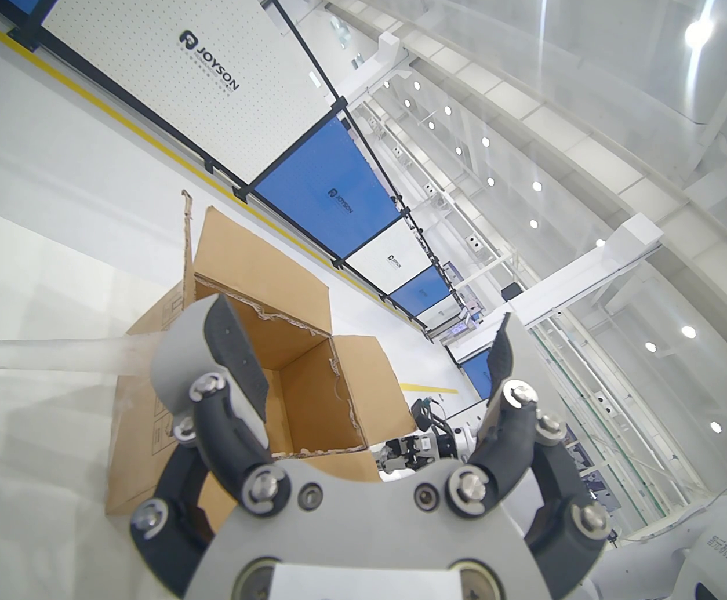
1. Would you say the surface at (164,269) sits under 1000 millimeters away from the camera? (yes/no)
No
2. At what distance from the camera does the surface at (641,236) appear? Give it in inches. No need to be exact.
I'd estimate 123 inches.
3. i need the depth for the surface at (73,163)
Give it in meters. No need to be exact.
That's 1.23 meters.
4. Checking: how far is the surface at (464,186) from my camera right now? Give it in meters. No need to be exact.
It's roughly 6.28 meters from the lens.
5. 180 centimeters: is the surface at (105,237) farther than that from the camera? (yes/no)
No
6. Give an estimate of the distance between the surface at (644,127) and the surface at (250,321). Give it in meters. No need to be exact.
I get 5.07 meters.
